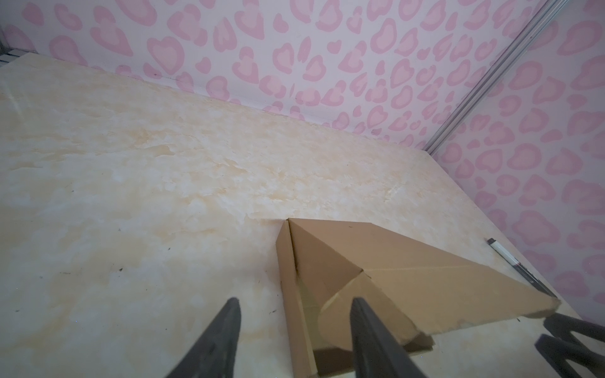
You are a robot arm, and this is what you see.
Is the box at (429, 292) right of the gripper or left of it? Answer in a sentence. The box is positioned to the gripper's right.
Advance the TCP 6 cm along its approach direction: would it remain short of the box? no
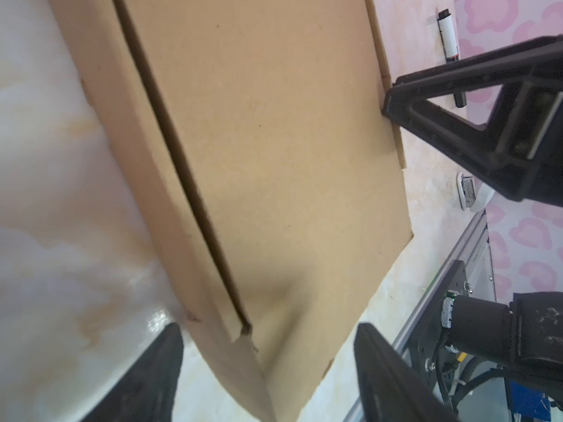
Is the box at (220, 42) right of the gripper or left of it? Answer in a sentence. The box is positioned to the gripper's left.
Advance the TCP 8 cm along its approach direction: would it remain short of the box? no
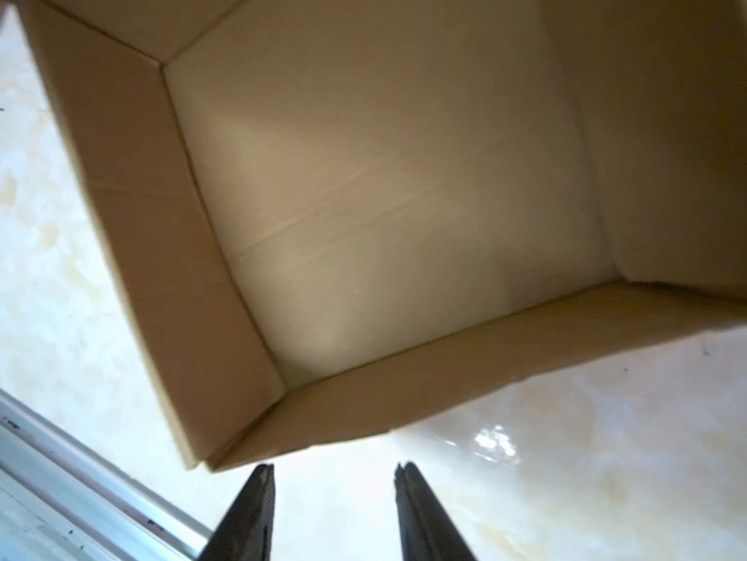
Is the box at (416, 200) right of the gripper or left of it? Answer in a sentence. The box is positioned to the gripper's right.
Advance the TCP 4.2 cm along its approach direction: would it remain short of the box? yes
